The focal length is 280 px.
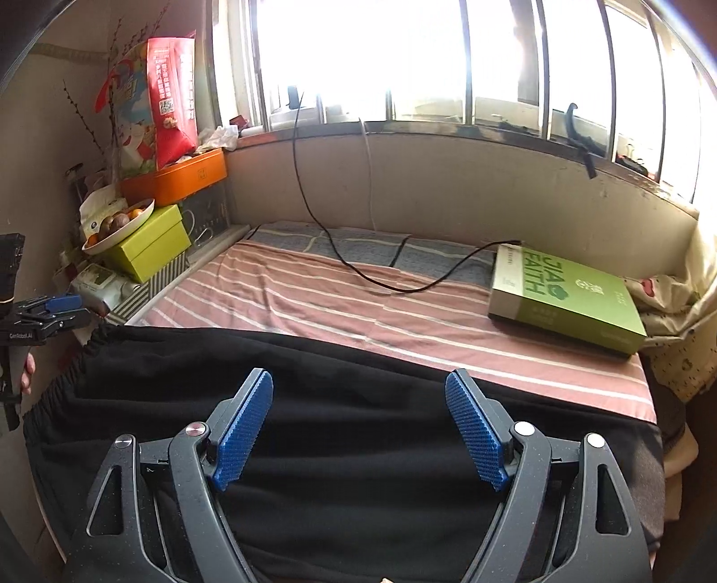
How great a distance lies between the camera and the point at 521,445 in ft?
0.203

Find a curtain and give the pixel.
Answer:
(681,305)

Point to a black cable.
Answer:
(407, 290)

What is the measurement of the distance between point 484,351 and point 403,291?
0.444ft

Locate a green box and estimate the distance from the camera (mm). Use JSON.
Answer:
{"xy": [565, 301], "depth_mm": 268}

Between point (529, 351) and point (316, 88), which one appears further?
point (316, 88)

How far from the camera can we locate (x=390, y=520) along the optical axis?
149 mm

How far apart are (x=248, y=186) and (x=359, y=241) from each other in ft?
1.096

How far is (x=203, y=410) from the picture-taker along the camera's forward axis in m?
0.210

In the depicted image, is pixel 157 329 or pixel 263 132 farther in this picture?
pixel 263 132

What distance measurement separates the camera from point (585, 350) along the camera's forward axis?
25.4cm

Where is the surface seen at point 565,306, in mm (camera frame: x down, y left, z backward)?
(7, -251, -262)

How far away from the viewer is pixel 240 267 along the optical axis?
462mm

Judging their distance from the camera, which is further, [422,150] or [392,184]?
[392,184]

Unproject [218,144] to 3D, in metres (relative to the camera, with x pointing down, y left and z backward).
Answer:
(-0.374, 0.331, -0.524)

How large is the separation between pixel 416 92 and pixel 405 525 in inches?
23.05

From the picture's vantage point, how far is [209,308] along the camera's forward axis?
374mm

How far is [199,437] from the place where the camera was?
67mm

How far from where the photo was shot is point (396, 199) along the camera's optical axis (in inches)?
19.53

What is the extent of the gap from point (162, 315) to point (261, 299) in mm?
183
